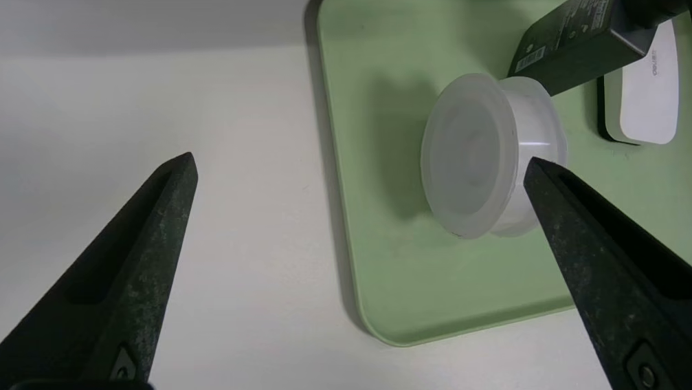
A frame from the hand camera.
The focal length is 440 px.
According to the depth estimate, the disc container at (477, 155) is 10.9 in from the camera.
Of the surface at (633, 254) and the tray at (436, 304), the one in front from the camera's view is the surface at (633, 254).
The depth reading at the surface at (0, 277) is 9.9 in.
